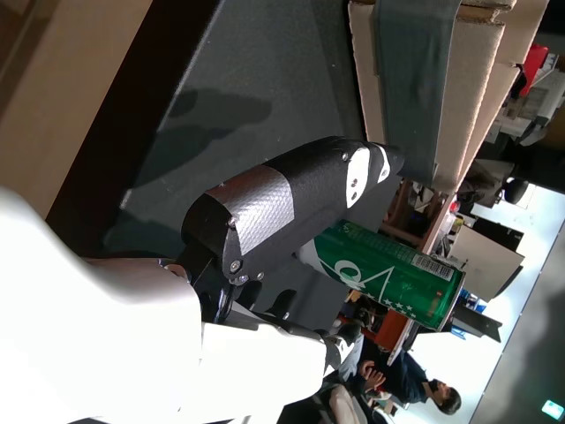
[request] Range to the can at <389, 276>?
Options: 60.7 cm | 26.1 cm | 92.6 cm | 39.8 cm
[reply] 26.1 cm
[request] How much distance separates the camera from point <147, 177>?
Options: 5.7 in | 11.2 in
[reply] 5.7 in
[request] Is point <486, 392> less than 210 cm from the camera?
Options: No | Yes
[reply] No
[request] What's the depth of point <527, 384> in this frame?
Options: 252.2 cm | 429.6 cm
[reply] 429.6 cm
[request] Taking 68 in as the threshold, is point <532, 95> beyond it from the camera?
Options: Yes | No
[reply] Yes
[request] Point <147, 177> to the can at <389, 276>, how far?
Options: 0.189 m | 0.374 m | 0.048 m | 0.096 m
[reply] 0.189 m
